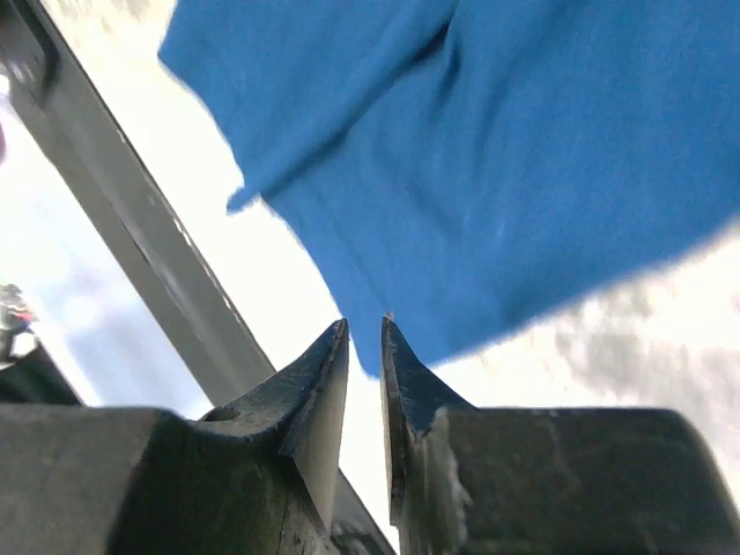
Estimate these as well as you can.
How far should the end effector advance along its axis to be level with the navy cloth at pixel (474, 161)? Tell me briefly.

Roughly 57 millimeters ahead of the tips.

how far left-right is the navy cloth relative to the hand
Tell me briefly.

For the navy cloth: 40 millimeters to the right.

